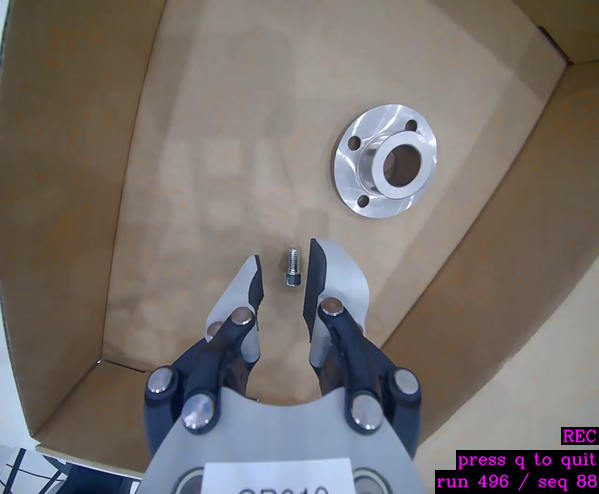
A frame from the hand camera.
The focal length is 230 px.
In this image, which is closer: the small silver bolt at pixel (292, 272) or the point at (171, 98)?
point at (171, 98)

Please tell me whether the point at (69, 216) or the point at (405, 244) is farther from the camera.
point at (405, 244)

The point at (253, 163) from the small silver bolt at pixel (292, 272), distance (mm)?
65

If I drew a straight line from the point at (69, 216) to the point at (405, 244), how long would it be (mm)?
167

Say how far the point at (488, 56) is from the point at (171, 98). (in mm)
157

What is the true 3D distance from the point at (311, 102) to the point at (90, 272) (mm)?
140

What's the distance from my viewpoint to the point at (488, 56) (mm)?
102

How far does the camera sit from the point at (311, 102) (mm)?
107

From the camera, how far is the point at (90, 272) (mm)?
109

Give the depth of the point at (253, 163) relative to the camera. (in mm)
116

